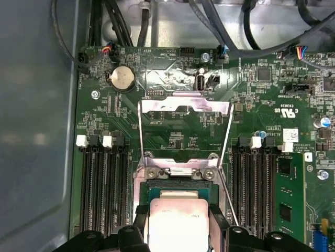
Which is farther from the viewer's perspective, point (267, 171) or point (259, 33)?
point (259, 33)

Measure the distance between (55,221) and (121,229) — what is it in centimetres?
8.0

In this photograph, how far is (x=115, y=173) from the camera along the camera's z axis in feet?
0.56

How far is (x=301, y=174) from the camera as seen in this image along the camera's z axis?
0.14 m

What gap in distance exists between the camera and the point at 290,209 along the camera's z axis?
0.15 metres

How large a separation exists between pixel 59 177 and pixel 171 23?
0.17 m

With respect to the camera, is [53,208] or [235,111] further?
[235,111]

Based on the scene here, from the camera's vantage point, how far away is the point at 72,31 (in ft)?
0.56

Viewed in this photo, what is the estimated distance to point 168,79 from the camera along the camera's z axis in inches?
7.10

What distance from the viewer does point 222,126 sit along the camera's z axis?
17.7 cm

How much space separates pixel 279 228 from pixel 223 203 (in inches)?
1.77

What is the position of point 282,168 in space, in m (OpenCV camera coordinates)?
(0.090, 0.031, 0.159)

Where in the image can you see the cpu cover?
[183, 102]

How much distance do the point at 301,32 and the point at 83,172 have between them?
237mm

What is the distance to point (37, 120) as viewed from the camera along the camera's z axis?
0.427 feet

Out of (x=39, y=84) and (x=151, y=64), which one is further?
(x=151, y=64)

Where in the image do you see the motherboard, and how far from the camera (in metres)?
(256, 100), 0.179 metres

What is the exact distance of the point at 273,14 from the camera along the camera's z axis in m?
0.20

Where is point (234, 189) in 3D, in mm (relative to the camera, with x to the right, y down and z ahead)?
(56, 50, 170)
